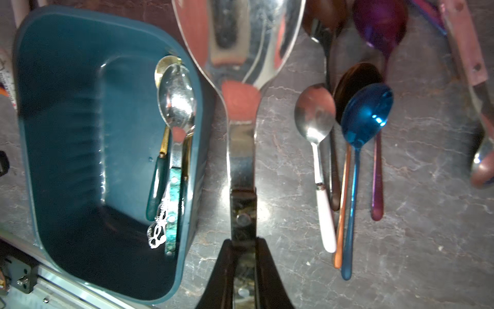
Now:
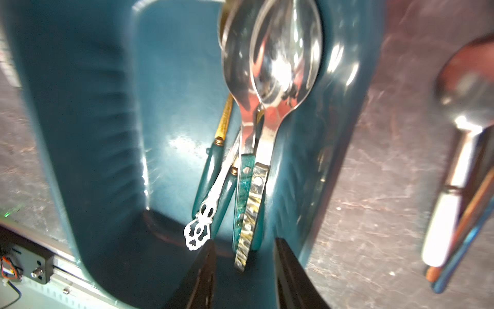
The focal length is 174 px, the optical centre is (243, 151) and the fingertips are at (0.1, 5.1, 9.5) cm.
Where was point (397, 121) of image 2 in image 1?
[278, 139]
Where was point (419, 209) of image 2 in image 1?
[311, 204]
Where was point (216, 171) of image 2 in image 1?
[162, 178]
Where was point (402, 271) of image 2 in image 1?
[315, 261]
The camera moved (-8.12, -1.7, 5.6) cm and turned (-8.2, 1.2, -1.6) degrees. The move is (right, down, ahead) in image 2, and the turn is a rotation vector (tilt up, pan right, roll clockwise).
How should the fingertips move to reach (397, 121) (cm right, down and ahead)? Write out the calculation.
Same point in image 1: (278, 139)
Lens distortion: small
With the camera's turn undone = (278, 139) rotated by (8.2, -1.2, 1.6) degrees = (276, 115)
Parallax in x = 276 - 397 = -121 px
Pixels from centre = 276 - 243 = 33 px
Depth = (focal length * move right - pixels from centre * move ahead) / parallax = (174 * (-8.12) - 33 * 5.6) / (-121) = (-1412.88 - 184.8) / (-121) = -1597.68 / (-121) = 13.2 cm
Right of the camera: about 11.8 cm
Down from the camera: about -2.1 cm
From the fingertips = (right, down, depth) - fingertips = (11.8, -2.1, 13.2) - (0.1, 5.1, 9.5) = (11.7, -7.2, 3.7) cm
Between the fingers? no
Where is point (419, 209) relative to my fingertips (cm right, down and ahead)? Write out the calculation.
Same point in image 1: (311, 204)
Lens distortion: small
With the camera's turn undone = (311, 204) rotated by (8.2, -1.2, 1.6) degrees = (304, 179)
Parallax in x = 304 - 419 = -115 px
Pixels from centre = 304 - 243 = 61 px
Depth = (focal length * move right - pixels from centre * move ahead) / parallax = (174 * (-8.12) - 61 * 5.6) / (-115) = (-1412.88 - 341.6) / (-115) = -1754.48 / (-115) = 15.3 cm
Right of the camera: about 15.6 cm
Down from the camera: about 4.7 cm
From the fingertips = (right, down, depth) - fingertips = (15.6, 4.7, 15.3) - (0.1, 5.1, 9.5) = (15.5, -0.4, 5.8) cm
Between the fingers? no
